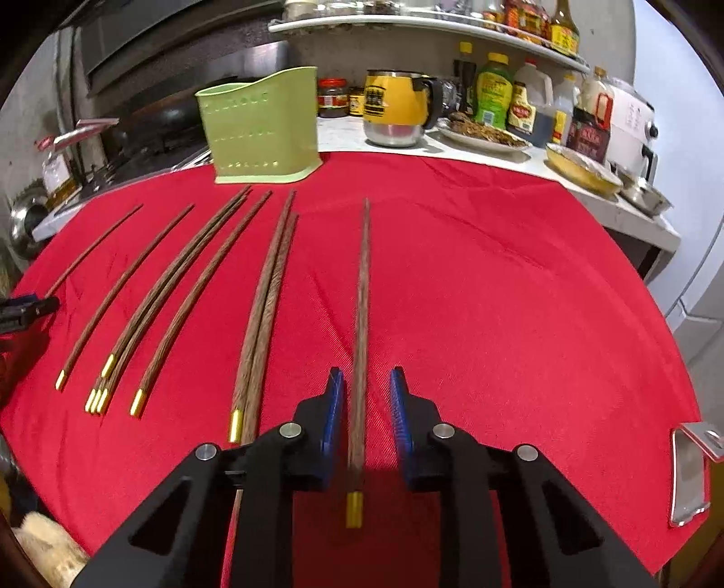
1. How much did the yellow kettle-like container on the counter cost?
I can't tell its price from the photo.
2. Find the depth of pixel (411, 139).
37.7 centimetres
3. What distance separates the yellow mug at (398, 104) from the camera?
32.7 centimetres
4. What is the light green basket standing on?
The red tablecloth
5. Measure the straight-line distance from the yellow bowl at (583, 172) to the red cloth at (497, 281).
39.9 centimetres
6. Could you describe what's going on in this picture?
A black two-fingered gripper reaches over a red-covered table with several brown sticks and a green basket on it, in front of a kitchen counter crowded with bottles and dishes.
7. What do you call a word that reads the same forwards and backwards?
A palindrome
